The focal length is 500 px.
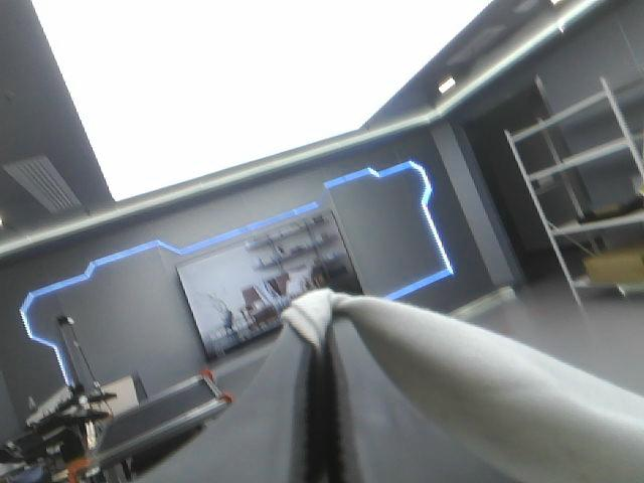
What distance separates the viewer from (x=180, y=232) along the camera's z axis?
3.703 m

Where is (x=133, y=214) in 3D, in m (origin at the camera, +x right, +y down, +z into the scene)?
(-1.343, -0.014, 3.638)

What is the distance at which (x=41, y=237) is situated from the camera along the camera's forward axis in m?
3.456

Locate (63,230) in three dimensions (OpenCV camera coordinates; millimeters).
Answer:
(-1766, 99, 3491)

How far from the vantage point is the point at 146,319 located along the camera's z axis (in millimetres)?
3536

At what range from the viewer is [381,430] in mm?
71

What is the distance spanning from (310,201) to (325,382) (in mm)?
3910

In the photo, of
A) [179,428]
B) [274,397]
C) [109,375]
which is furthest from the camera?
[109,375]

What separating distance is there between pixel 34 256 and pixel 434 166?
3.183m

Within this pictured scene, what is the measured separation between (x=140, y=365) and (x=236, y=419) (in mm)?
3750

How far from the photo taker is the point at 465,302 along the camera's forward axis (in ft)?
13.879

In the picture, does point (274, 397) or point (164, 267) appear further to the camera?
point (164, 267)

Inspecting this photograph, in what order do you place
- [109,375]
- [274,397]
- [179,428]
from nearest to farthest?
[274,397] < [179,428] < [109,375]

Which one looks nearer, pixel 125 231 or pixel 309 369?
pixel 309 369

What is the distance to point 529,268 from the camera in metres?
4.584

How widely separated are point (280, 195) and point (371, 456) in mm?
3902

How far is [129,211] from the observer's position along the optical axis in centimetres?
360.5

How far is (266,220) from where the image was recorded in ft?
12.738

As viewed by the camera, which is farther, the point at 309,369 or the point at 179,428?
the point at 179,428

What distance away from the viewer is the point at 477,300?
4.253 meters

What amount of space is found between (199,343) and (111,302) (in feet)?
2.228

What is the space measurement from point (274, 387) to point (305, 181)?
12.967 feet

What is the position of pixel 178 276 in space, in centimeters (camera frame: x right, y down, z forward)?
(-101.2, 43.3, 362.2)
